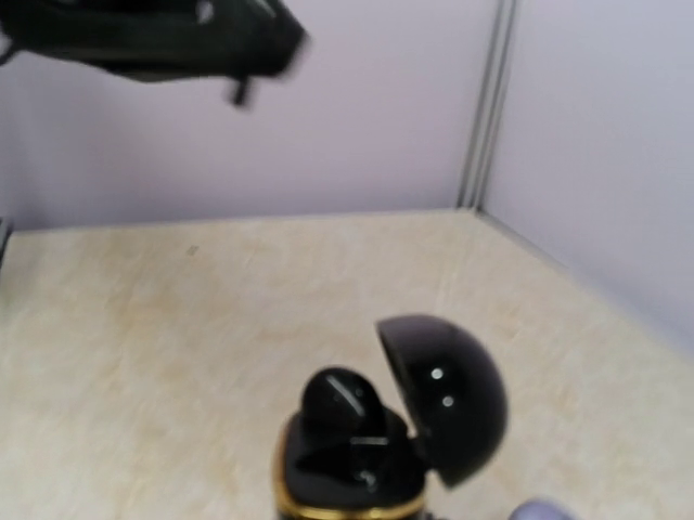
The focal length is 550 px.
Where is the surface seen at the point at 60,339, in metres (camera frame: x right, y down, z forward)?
(-0.253, 0.071, 0.463)

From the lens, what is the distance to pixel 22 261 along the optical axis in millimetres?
577

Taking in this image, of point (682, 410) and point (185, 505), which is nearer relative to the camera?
point (185, 505)

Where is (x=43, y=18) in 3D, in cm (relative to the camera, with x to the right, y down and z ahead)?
(-8.5, -6.9, 13.9)

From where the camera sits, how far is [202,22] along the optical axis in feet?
0.436

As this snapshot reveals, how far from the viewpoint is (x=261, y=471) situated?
368 millimetres

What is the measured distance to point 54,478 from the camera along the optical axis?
1.083 feet

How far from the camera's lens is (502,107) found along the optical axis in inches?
35.02

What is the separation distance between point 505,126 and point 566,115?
138 mm

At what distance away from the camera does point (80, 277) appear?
1.853 ft

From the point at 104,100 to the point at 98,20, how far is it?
0.593 meters

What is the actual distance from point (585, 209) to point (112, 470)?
2.223 ft

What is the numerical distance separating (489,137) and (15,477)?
836 millimetres

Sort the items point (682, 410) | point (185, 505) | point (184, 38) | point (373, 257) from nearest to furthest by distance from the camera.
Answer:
point (184, 38)
point (185, 505)
point (682, 410)
point (373, 257)

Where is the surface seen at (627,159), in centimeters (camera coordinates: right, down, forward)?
(37.6, -13.2, 67.4)

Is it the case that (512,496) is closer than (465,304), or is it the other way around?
(512,496)

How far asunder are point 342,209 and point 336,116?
6.08 inches

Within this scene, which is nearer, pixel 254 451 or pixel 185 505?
pixel 185 505

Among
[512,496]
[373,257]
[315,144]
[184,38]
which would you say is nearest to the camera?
[184,38]

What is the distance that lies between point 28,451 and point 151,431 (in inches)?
3.50

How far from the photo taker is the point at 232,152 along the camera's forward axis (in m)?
0.771

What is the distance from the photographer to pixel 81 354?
45.0cm

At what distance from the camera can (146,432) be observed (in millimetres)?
383
